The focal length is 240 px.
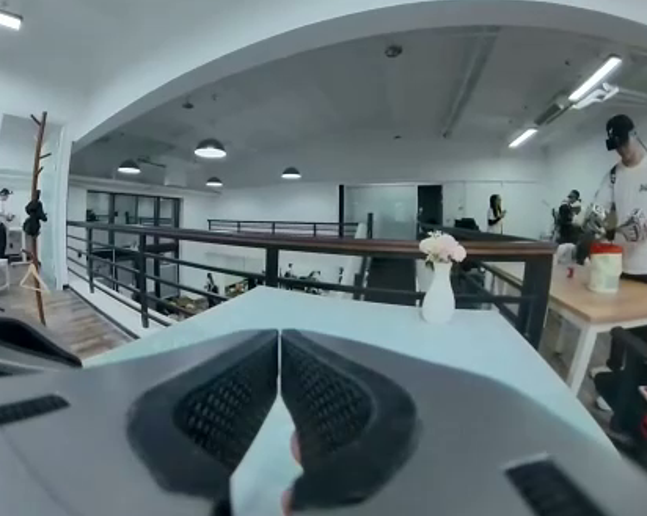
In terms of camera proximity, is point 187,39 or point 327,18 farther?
point 187,39

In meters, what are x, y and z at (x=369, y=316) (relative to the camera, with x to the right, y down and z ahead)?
(0.162, 0.203, 0.847)

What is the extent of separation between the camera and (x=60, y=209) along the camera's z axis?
1.974 metres

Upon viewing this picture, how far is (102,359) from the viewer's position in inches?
15.55

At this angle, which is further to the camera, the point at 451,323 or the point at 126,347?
the point at 451,323

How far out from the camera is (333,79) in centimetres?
331.8

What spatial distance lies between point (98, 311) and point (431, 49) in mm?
5433

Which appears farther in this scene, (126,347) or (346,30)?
(346,30)

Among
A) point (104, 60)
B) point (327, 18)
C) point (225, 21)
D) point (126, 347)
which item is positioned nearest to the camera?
point (126, 347)

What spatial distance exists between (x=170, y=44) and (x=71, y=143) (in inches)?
91.26

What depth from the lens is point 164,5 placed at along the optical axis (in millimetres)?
1184

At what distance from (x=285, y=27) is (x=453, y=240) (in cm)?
138.8

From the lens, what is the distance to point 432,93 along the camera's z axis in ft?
12.088

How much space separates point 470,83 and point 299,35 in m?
3.759

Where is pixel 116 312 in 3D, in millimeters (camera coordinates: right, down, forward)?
(-1994, 647, 1843)

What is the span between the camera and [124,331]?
1.688 meters

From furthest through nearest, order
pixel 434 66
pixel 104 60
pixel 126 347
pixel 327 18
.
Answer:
pixel 434 66, pixel 104 60, pixel 327 18, pixel 126 347

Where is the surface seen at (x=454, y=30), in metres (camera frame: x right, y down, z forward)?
(1.889, -2.799, 2.101)

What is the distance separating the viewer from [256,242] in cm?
124.1

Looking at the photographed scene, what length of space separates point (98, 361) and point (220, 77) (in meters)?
1.812

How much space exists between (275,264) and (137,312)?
5.736ft

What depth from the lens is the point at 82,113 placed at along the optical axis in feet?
6.104

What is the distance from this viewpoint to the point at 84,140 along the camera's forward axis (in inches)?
76.62
